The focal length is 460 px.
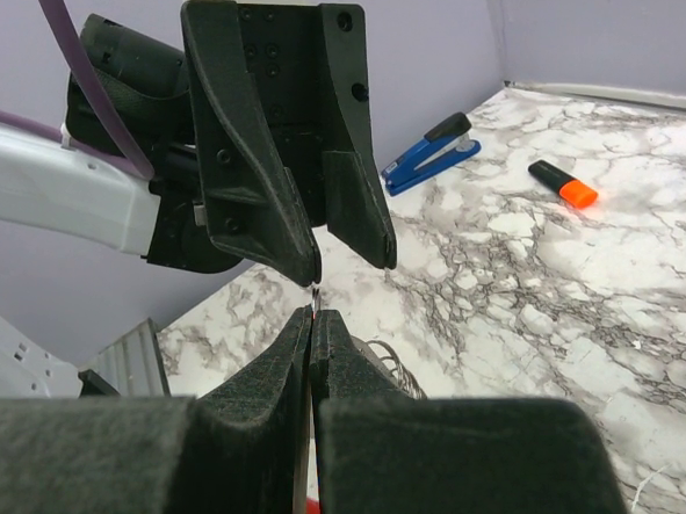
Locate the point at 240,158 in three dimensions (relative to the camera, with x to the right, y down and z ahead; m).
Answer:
(-0.044, -0.043, 0.197)

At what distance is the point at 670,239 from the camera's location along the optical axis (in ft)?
1.430

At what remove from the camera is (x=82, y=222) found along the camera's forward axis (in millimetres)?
284

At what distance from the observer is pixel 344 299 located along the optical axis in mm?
566

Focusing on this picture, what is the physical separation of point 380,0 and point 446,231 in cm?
36.6

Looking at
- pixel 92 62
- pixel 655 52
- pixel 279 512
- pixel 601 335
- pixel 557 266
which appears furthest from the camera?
pixel 655 52

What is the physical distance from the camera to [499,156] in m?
0.648

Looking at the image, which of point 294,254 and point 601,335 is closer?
point 294,254

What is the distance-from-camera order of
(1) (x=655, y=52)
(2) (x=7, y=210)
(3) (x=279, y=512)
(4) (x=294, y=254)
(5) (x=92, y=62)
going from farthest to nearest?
(1) (x=655, y=52) > (2) (x=7, y=210) > (5) (x=92, y=62) > (4) (x=294, y=254) > (3) (x=279, y=512)

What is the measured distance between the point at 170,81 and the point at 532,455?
27.3cm

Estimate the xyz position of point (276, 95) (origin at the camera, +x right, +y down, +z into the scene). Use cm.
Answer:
(-3.0, -7.2, 20.4)

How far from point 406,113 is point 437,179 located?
0.545 ft

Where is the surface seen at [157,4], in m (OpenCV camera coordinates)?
(-0.225, -0.307, 0.547)

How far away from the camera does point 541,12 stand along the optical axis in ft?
2.262

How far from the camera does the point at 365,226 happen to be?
0.175 metres

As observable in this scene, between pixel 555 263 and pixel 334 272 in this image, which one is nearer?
pixel 555 263

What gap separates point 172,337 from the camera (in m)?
0.660

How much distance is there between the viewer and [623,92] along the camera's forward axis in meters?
0.639

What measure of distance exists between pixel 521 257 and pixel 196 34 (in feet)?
1.369

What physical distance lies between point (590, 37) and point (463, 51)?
0.646 feet

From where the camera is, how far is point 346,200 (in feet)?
0.624

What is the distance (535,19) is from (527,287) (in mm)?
477

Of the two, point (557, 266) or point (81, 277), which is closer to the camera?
point (557, 266)
